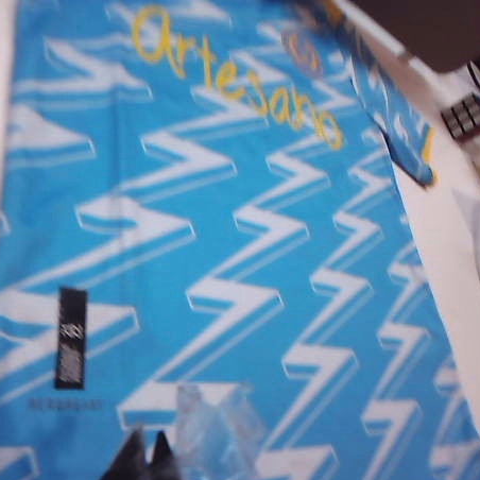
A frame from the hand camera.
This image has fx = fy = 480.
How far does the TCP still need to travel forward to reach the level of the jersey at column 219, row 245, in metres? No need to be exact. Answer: 0.24 metres.
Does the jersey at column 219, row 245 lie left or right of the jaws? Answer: Right.
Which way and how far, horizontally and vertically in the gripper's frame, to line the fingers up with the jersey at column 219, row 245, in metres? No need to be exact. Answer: Right: 0.02 metres, down: 0.08 metres.
